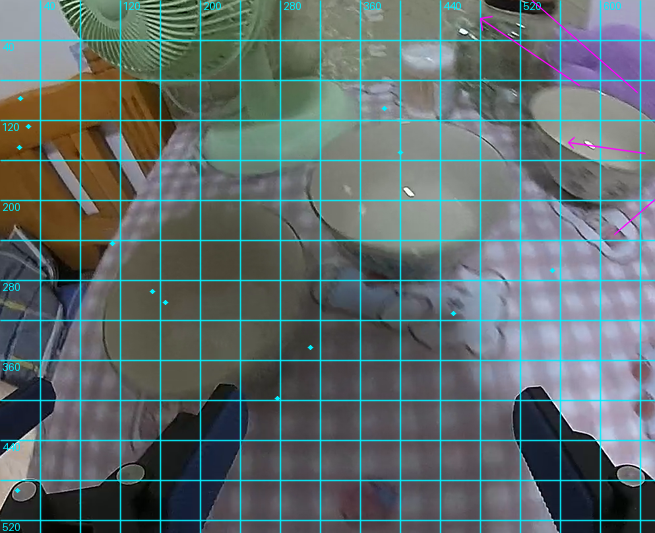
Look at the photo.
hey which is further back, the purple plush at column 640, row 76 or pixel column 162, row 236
purple plush at column 640, row 76
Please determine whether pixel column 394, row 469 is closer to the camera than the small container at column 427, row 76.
Yes
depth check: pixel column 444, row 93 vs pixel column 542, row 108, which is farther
pixel column 444, row 93
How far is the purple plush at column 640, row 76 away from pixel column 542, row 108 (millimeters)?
166
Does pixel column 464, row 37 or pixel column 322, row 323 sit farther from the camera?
pixel column 464, row 37
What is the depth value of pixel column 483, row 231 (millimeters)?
207
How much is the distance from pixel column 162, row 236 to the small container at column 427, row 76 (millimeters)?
275
